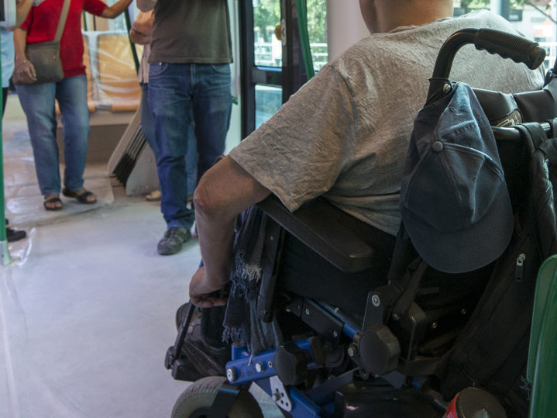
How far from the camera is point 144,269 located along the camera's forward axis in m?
3.25

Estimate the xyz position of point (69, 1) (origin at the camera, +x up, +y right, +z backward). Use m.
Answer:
(1.16, -1.15, -4.02)

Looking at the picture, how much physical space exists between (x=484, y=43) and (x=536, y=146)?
184 millimetres

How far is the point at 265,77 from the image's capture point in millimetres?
4386

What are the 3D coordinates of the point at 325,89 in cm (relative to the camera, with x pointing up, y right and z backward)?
(21, 8, -122)

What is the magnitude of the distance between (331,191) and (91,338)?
4.98ft

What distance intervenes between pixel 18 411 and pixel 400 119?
4.76ft

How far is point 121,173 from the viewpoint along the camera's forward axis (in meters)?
4.84

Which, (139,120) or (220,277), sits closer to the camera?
(220,277)

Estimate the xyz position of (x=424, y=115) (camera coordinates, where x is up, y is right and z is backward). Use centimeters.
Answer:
(13, 20, -97)

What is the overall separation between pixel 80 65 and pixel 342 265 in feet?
11.3

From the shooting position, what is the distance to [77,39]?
4.14m

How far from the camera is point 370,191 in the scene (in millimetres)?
1258

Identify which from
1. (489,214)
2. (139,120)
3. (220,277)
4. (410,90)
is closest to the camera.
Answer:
(489,214)

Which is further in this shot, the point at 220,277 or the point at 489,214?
the point at 220,277

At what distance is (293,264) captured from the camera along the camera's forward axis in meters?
1.37

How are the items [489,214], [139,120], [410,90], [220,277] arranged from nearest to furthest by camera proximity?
[489,214]
[410,90]
[220,277]
[139,120]

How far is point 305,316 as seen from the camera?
4.55 feet

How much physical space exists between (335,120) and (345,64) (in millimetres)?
97

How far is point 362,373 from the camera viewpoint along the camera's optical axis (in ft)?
4.30

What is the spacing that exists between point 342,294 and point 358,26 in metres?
1.77

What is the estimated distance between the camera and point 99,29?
9.88 m
